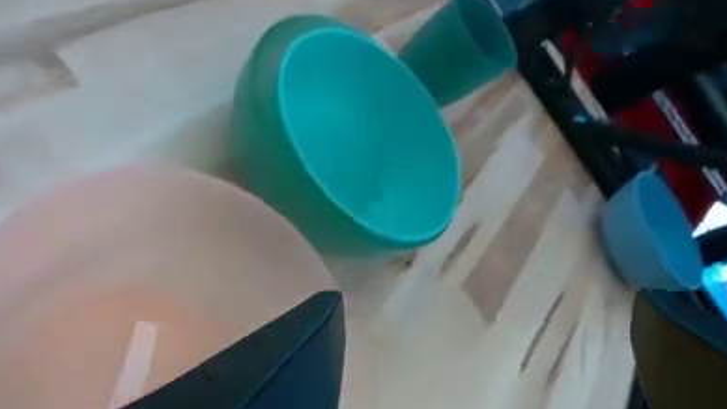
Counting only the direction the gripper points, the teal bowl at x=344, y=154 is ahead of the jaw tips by 33.6 centimetres.
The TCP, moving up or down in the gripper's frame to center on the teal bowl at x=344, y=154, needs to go 5.4 centimetres down.
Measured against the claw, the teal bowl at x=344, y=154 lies left.
